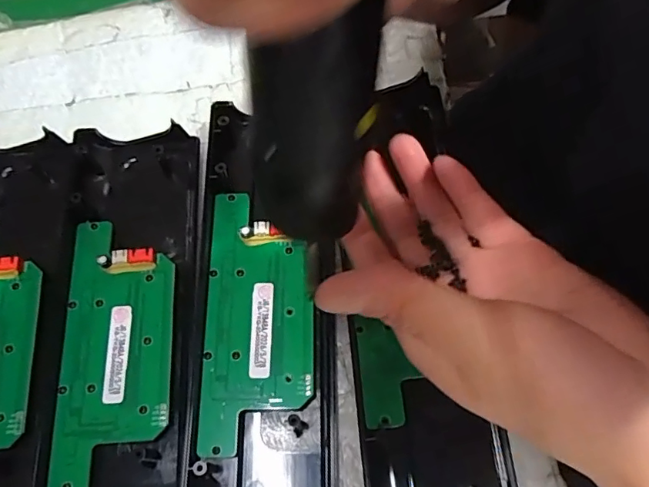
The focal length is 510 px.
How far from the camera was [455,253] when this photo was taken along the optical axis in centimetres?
21.3

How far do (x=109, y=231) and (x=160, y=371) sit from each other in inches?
3.38

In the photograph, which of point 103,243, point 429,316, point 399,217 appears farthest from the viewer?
point 103,243

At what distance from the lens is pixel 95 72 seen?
0.332 metres

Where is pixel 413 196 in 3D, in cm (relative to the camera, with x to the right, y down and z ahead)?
(3.9, -1.9, 22.6)

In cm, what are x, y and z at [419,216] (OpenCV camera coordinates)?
(4.2, -1.1, 22.4)

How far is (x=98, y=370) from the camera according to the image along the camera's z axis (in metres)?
0.243

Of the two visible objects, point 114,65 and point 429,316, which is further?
point 114,65

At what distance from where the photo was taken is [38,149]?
30.2 cm

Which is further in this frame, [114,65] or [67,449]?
[114,65]

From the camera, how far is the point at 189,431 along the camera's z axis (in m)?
0.228

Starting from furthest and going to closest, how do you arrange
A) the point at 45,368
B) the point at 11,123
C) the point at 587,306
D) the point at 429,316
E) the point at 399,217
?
the point at 11,123 → the point at 45,368 → the point at 399,217 → the point at 587,306 → the point at 429,316

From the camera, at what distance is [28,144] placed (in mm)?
302

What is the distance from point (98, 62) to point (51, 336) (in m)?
0.180

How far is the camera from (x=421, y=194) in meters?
0.224

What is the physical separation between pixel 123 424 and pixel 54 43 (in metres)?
0.256

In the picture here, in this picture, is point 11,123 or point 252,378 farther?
point 11,123

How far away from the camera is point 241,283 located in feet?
0.857

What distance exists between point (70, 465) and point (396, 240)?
0.182 meters

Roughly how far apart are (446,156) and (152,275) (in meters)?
0.157

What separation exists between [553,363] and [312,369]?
122mm

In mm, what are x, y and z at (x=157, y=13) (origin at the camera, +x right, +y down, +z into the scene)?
(-111, -150, 355)

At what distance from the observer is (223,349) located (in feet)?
0.807
